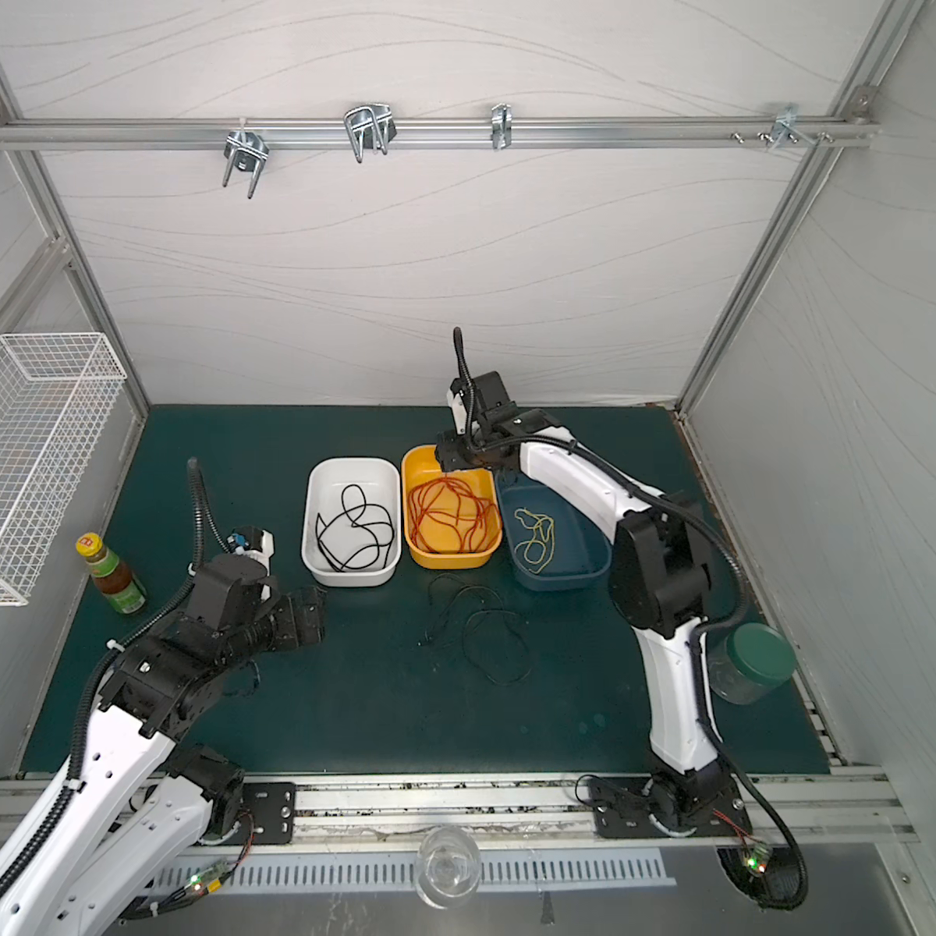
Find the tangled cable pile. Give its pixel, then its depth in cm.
(473, 615), 91.9 cm
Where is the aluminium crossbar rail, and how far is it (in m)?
(246, 136), 0.790 m
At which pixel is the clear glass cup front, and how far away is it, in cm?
(448, 866), 64.8 cm
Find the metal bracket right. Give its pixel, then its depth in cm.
(785, 125), 78.1 cm
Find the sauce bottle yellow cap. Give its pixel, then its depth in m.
(116, 583), 0.853 m
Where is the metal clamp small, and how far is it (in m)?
(501, 128), 0.800 m
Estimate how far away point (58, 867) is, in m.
0.417
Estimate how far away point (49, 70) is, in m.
0.787
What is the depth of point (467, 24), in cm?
74.6
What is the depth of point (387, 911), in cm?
69.0
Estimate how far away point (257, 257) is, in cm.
99.5
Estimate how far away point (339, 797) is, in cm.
76.6
